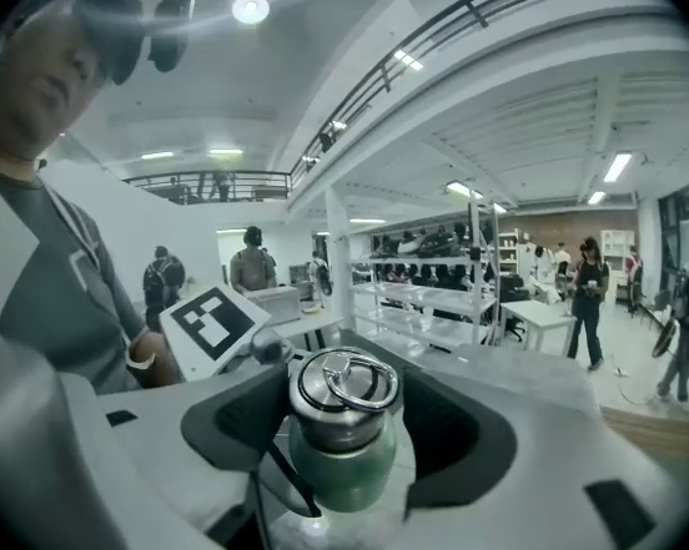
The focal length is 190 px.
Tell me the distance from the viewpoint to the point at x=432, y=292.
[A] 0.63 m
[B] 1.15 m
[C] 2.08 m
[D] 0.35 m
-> C
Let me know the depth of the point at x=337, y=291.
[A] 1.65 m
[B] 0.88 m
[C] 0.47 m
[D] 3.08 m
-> D
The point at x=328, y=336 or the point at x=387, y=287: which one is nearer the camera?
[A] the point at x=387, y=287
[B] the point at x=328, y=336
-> A
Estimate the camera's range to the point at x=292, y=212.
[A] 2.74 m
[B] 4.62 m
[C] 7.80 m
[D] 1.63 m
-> B
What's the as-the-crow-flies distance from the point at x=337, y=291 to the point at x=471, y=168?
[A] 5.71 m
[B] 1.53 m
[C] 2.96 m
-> C
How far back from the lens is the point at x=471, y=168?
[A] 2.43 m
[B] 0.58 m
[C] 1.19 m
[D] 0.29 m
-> A
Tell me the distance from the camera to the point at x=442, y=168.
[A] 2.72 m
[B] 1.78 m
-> A
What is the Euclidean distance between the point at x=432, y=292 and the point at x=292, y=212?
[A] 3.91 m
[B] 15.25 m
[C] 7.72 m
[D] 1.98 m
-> A
